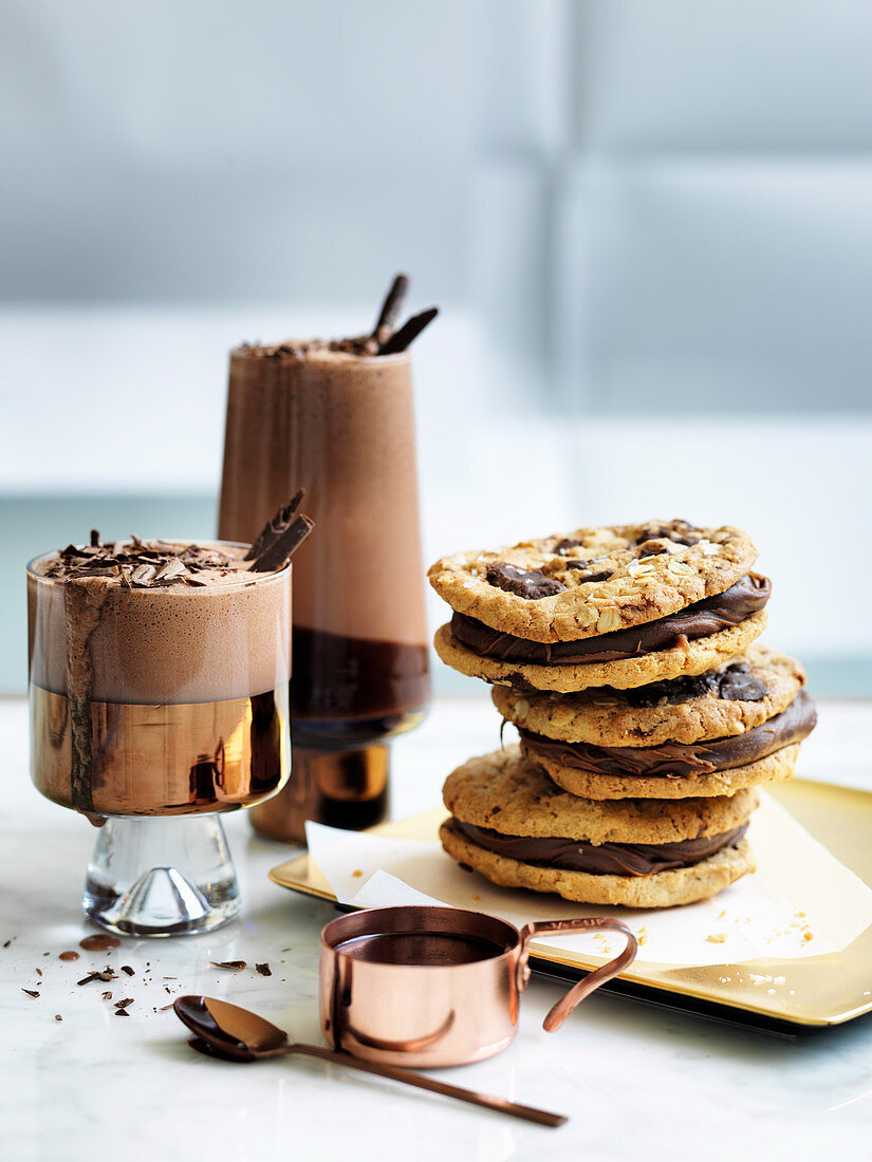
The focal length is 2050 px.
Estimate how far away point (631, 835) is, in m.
0.601
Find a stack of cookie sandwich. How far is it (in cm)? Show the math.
Location: (617, 712)
Edge pixels: (614, 901), (625, 527)
Size in the image = √((625 - 614)² + (901 - 527)²) = 374 px
Real size ≈ 11.0 cm
Distance = focal length × real size / size in the image = 2050 × 11.0 / 374 = 60.3 cm
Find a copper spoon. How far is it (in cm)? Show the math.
Location: (275, 1042)
Edge pixels: (177, 1013), (564, 1122)
Size in the image = √((564 - 177)² + (1122 - 1013)²) = 402 px
Real size ≈ 10.7 cm
Distance = focal length × real size / size in the image = 2050 × 10.7 / 402 = 54.6 cm
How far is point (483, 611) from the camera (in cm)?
59.5
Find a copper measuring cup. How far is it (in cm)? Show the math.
Location: (438, 982)
Edge pixels: (321, 994), (632, 959)
Size in the image = √((632 - 321)² + (994 - 959)²) = 313 px
Real size ≈ 8.1 cm
Distance = focal length × real size / size in the image = 2050 × 8.1 / 313 = 53.1 cm
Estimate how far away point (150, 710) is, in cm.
58.5
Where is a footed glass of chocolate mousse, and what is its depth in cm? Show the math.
Location: (345, 559)
Edge pixels: (330, 345), (353, 828)
Size in the image = √((353 - 330)² + (828 - 345)²) = 484 px
Real size ≈ 16.1 cm
Distance = focal length × real size / size in the image = 2050 × 16.1 / 484 = 68.2 cm
